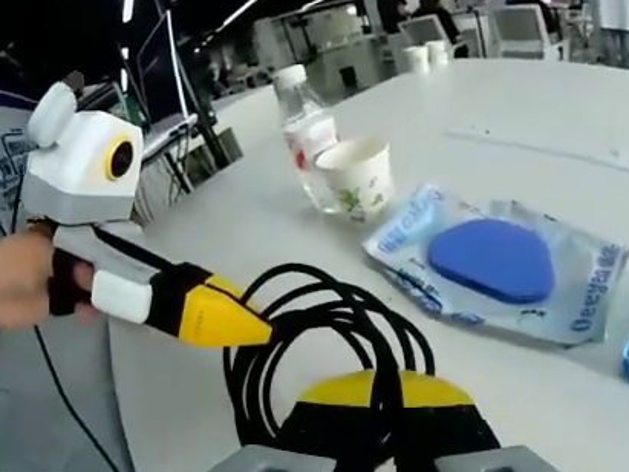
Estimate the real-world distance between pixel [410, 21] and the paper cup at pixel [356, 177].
2859 mm

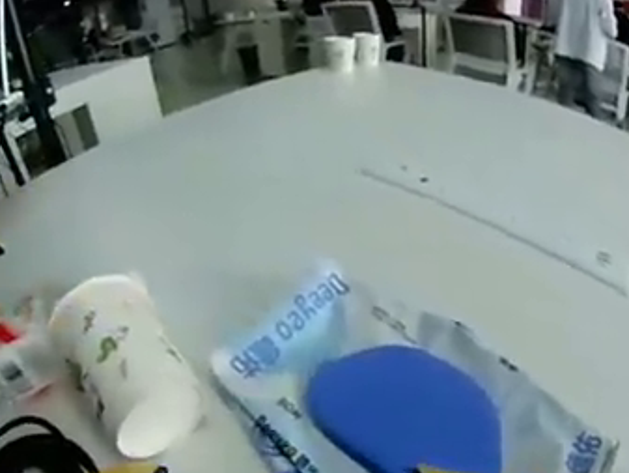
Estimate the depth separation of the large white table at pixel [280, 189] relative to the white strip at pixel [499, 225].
66 mm

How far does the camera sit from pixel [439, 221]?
338 mm

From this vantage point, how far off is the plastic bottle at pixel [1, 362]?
169 mm

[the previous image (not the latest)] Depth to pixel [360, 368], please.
214 mm

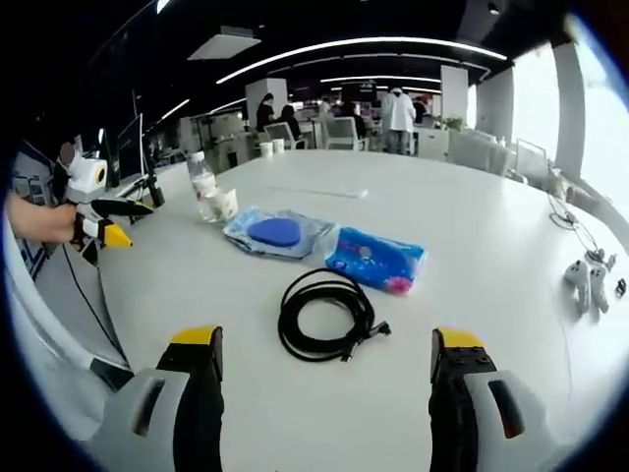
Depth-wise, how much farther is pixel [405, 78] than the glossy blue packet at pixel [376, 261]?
3718 mm

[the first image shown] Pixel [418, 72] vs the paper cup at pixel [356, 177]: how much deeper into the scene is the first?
587 mm

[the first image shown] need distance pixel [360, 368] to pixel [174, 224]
504 mm

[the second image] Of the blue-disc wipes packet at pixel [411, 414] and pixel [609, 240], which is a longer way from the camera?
pixel [609, 240]

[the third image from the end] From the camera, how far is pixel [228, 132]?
2026 mm

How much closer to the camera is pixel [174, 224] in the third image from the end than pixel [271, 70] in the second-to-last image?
3807 mm

